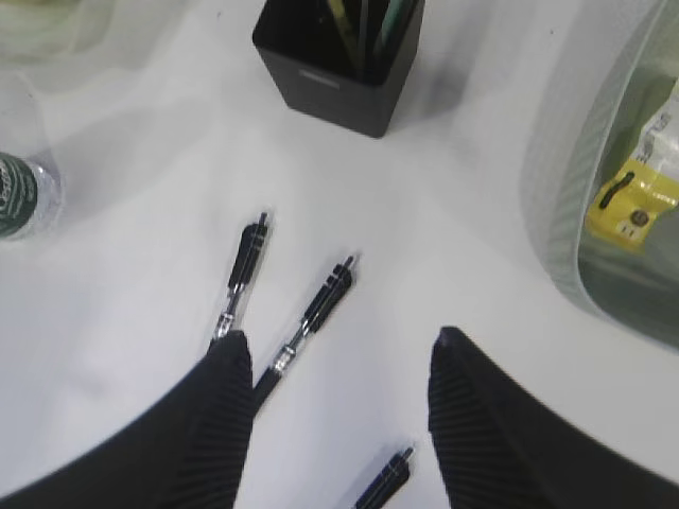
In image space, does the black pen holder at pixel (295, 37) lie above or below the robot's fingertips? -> above
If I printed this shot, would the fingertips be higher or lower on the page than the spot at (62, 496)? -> higher
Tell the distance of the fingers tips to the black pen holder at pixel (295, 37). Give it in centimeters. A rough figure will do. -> 25 cm
